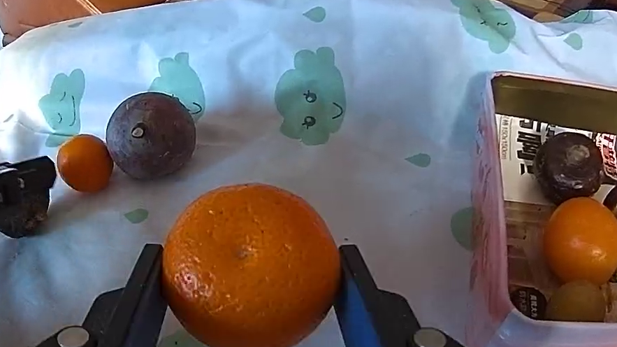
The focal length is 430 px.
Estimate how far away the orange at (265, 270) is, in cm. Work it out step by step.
Real span ≈ 4.2 cm
Endpoints: (163, 270), (339, 270)
Span in pixels = 339 - 163 = 176 px
Depth = focal length * real span / span in pixels = 430 * 4.2 / 176 = 10.3 cm
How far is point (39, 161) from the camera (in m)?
0.216
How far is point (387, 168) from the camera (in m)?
0.225
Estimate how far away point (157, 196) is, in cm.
23.5
